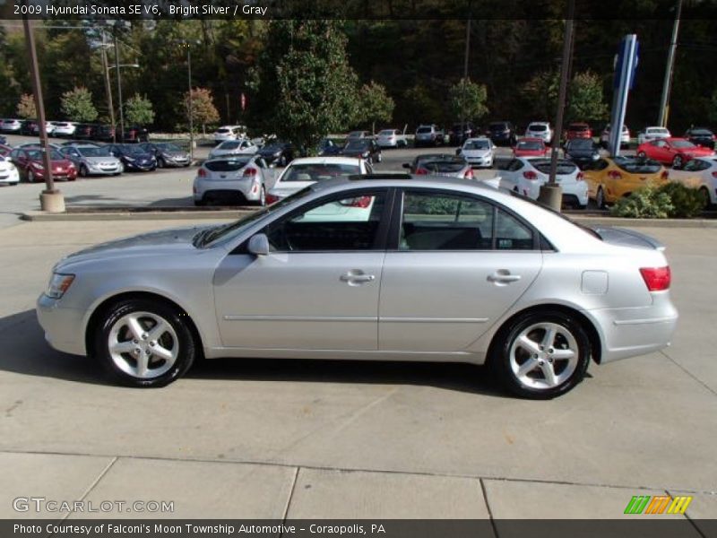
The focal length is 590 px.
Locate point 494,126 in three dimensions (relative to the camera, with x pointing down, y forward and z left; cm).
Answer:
(-1195, 4994, -1142)

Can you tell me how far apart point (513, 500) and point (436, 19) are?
7642 cm

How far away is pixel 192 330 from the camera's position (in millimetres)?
4309

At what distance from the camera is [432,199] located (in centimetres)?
427

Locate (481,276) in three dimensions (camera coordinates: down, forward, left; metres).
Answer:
(0.05, 4.06, -0.84)

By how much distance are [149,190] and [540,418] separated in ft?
65.8

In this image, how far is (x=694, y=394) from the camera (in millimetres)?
4352

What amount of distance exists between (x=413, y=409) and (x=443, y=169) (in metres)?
10.9

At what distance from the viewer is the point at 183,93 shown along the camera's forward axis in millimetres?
68375

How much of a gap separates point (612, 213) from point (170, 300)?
11510 mm

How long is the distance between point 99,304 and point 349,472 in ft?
7.32

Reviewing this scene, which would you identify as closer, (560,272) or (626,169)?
(560,272)

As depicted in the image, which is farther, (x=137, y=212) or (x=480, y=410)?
(x=137, y=212)

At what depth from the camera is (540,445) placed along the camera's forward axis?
11.8 feet

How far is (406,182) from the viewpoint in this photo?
4.35m

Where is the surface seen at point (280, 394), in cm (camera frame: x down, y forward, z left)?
(91, 427, 56)

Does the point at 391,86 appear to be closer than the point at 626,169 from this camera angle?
No

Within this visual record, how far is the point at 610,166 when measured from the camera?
50.7 feet

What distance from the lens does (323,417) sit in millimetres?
3930

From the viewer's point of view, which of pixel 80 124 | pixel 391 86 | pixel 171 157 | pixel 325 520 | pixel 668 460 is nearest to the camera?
pixel 325 520

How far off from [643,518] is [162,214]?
12.4 meters

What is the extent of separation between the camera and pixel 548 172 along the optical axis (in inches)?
585

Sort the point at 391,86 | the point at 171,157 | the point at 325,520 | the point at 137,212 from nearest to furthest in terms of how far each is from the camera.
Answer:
the point at 325,520 → the point at 137,212 → the point at 171,157 → the point at 391,86
